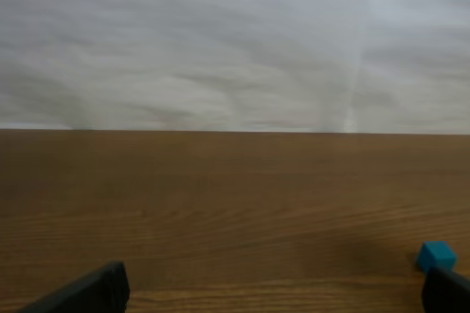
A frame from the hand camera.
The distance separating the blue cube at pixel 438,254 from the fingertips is 294 millimetres.
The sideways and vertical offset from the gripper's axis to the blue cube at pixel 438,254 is 165 millimetres to the right and 152 millimetres down.
